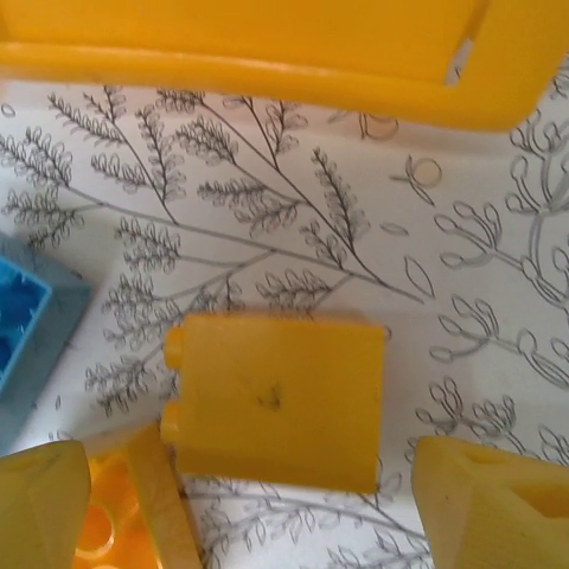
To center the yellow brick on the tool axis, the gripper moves 4 millimeters to the right and 15 millimeters up.
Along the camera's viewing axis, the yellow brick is 87 millimeters out.
